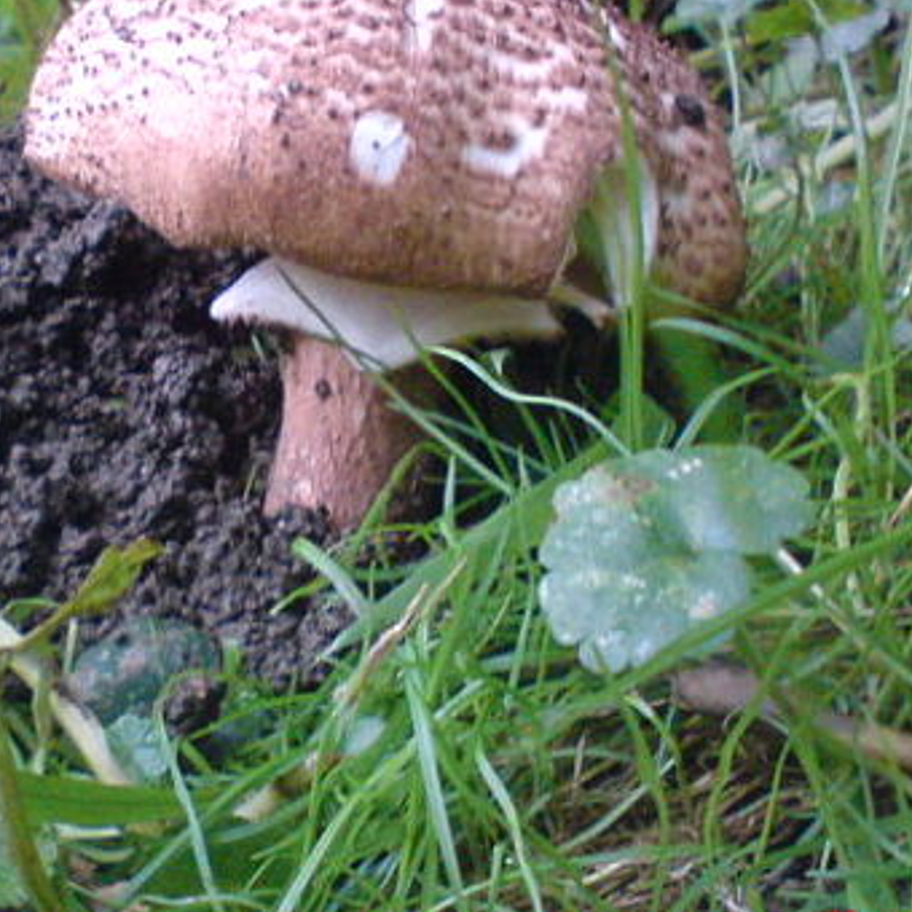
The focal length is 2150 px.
[INFO] the clover-shaped leaf at pixel (x=661, y=545) tip-to-tip length: 3.4 cm
[INFO] camera depth of the mushroom: 31.4 cm
[INFO] the mushroom stem grasp width: 2.2 cm
[INFO] distance the clover-shaped leaf at pixel (x=661, y=545) to the mushroom stem at pixel (x=336, y=433): 10.8 cm
[INFO] nearer to lens (the mushroom stem / the clover-shaped leaf at pixel (x=661, y=545)): the clover-shaped leaf
